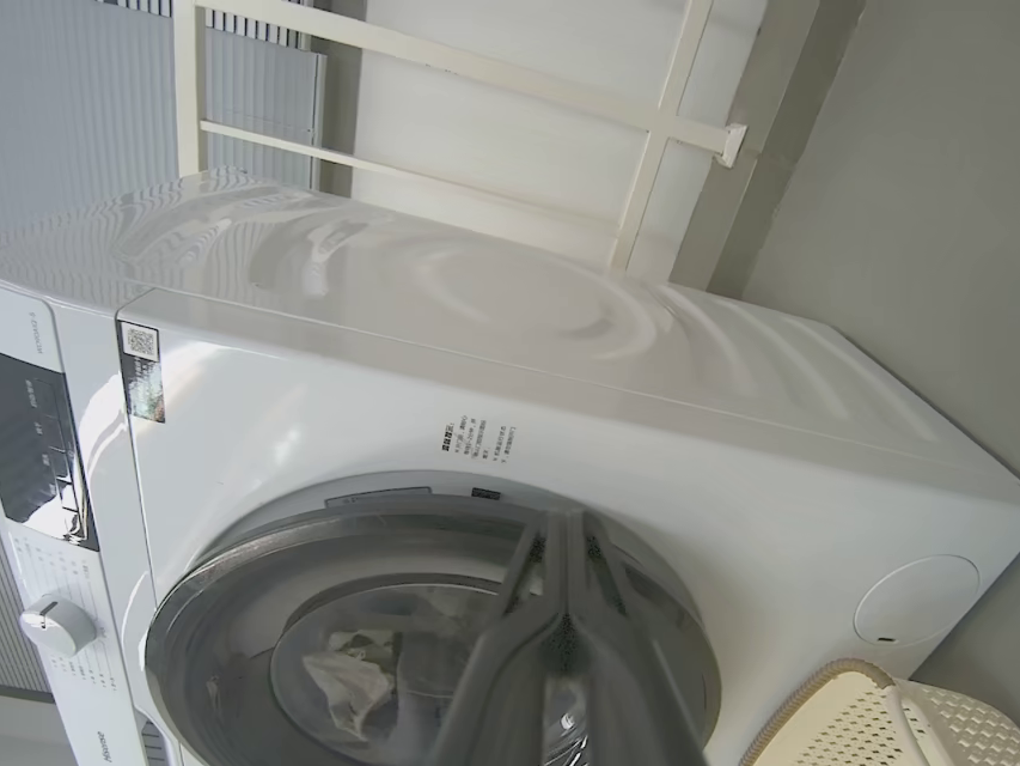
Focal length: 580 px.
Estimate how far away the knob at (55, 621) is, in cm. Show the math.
Actual size ~ 5.1 cm
Endpoints: (36, 602), (82, 648)
Size in pixels = sqrt((82 - 36)**2 + (648 - 602)**2) = 65 px
Depth = focal length * actual size / size in pixels = 580 * 5.1 / 65 = 45.5 cm
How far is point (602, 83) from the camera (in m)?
1.00
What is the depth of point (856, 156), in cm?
81.6
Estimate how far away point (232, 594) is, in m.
0.40
